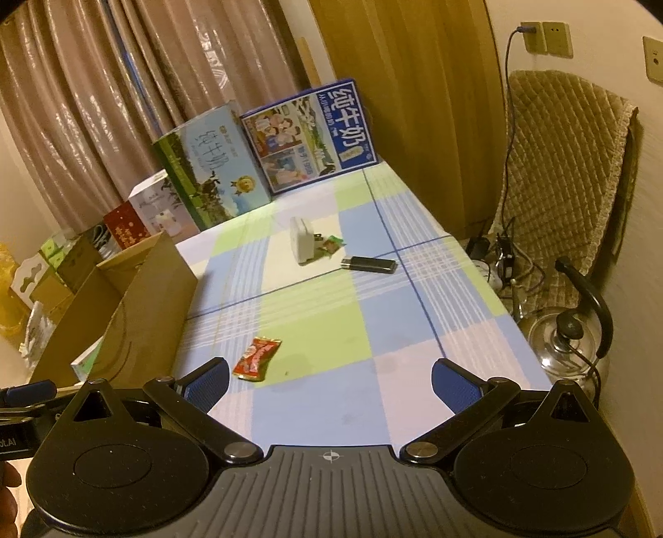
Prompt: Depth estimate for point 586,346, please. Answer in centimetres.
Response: 36.8 centimetres

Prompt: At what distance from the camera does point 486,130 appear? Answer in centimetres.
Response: 80.8 centimetres

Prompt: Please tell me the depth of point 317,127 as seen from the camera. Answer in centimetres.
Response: 66.7 centimetres

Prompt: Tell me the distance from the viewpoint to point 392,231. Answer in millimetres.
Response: 514 millimetres

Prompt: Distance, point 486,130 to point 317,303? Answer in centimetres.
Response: 82.0 centimetres

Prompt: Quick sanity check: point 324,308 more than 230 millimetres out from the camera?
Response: yes

